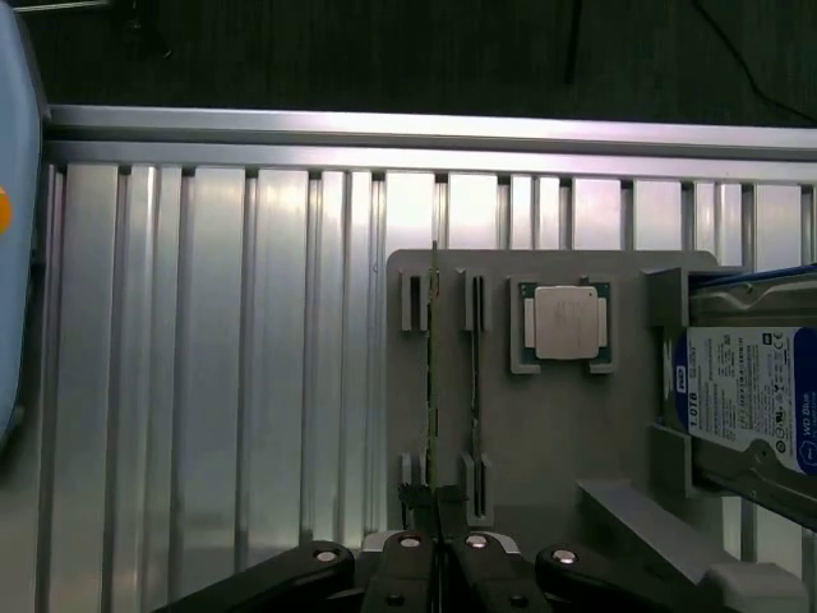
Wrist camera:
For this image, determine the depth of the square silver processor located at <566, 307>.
29 cm

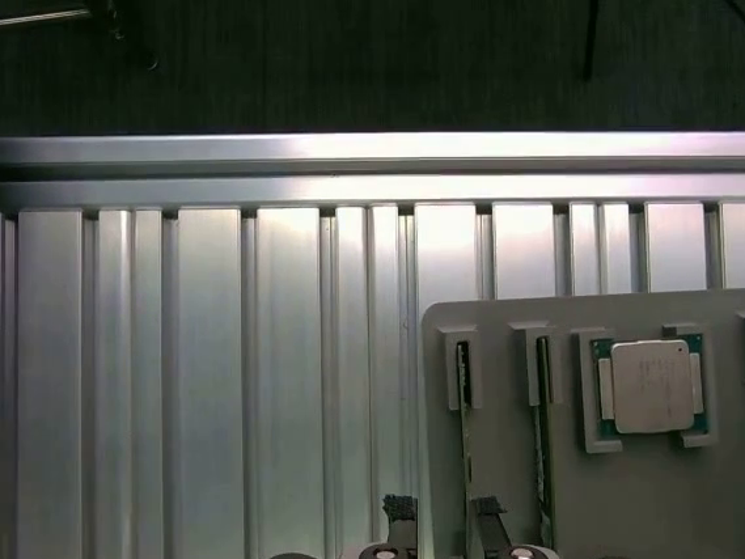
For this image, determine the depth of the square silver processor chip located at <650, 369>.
24 cm

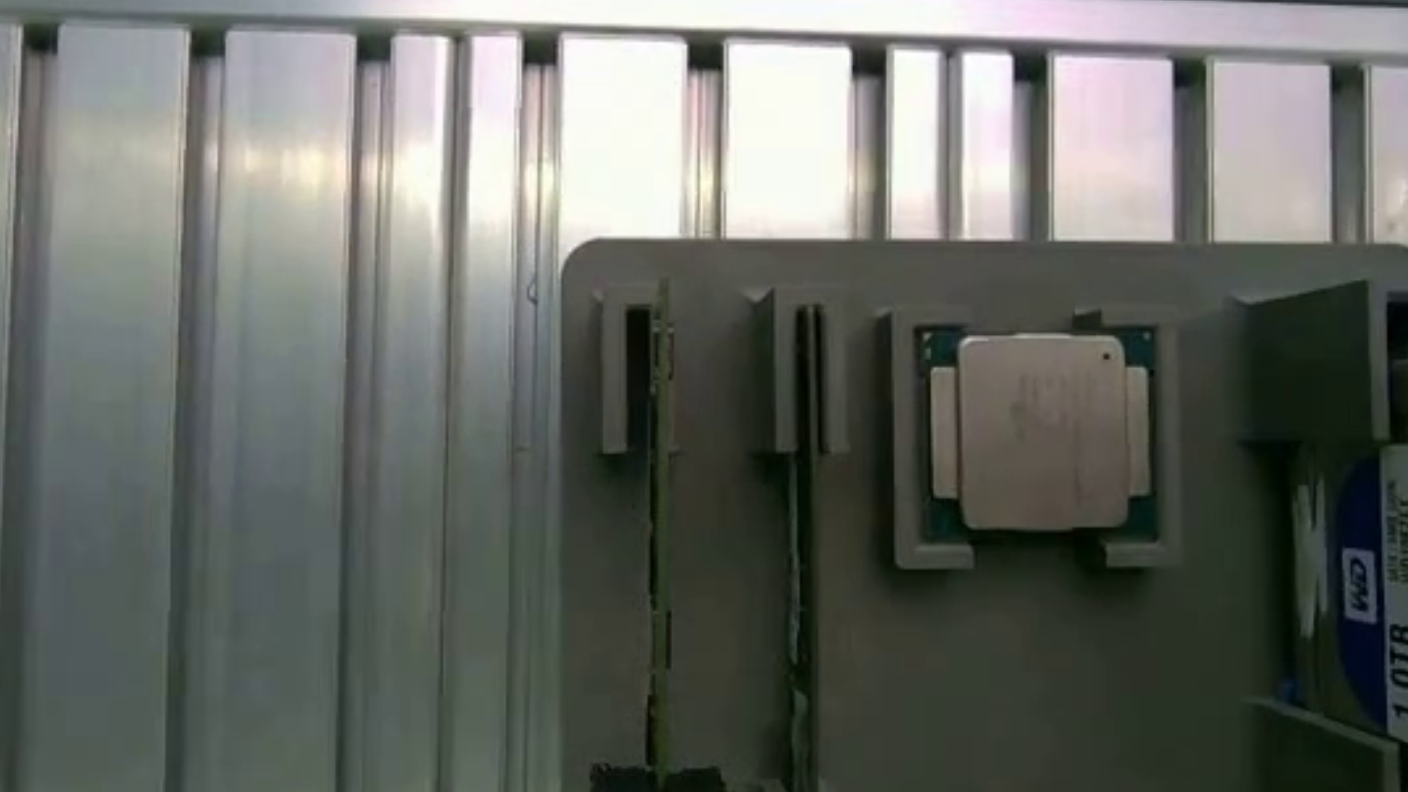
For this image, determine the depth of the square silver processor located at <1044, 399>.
22 cm

